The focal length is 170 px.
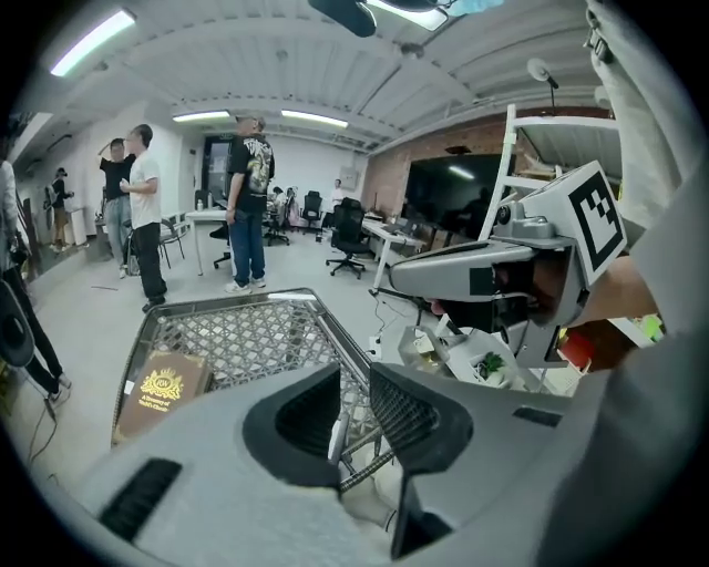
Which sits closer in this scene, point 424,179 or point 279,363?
point 279,363

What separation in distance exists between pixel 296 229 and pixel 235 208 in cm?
361.2

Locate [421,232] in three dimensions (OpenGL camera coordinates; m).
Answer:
(0.932, 0.697, -2.194)

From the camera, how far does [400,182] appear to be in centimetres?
280.4

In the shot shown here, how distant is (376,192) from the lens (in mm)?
3705

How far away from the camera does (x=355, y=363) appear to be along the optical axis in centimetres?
41.3

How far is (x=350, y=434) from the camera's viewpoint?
25.8cm

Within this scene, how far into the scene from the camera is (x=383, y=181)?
3.379m

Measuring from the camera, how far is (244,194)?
1.145m

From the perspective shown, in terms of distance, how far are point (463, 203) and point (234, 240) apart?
2.000 meters

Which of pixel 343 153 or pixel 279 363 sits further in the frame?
pixel 343 153

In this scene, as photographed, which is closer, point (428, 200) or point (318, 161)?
point (428, 200)

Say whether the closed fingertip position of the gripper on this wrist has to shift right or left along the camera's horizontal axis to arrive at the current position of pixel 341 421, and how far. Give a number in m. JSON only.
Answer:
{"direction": "left", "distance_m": 0.032}

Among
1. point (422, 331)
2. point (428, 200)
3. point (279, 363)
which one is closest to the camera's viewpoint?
point (279, 363)

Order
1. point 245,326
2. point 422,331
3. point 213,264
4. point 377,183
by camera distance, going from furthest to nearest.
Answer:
point 377,183 → point 213,264 → point 422,331 → point 245,326

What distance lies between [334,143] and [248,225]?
3871 mm

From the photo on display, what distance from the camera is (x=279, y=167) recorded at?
3.738m

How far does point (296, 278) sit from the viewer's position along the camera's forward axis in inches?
81.95

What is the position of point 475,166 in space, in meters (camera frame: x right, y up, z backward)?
(0.960, 0.916, -1.000)

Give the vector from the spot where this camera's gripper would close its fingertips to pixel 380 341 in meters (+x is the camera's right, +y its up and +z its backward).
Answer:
(0.220, -0.475, -1.311)

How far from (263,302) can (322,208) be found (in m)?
4.570

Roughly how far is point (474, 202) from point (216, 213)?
8.286 ft

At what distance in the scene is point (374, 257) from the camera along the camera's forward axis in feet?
11.305

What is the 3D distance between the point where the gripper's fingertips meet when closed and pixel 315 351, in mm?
362

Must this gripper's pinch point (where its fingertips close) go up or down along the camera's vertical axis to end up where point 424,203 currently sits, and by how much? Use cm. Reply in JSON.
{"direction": "up", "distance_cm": 87.0}

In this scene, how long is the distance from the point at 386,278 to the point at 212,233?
2.514 meters

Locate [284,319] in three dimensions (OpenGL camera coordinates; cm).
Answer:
(-22.4, -12.0, -50.4)
